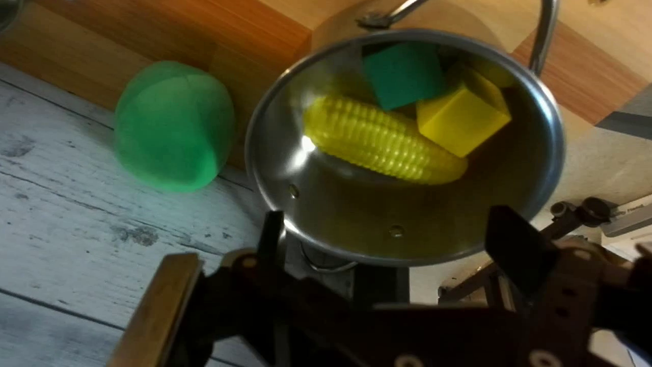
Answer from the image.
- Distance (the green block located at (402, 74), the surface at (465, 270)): 1.017 metres
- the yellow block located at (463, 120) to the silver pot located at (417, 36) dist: 0.060 metres
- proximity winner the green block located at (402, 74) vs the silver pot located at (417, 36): the silver pot
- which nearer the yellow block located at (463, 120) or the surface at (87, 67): the yellow block located at (463, 120)
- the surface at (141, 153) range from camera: 0.181 metres
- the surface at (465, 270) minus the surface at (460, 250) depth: 0.884 metres
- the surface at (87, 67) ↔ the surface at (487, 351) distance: 0.248 metres
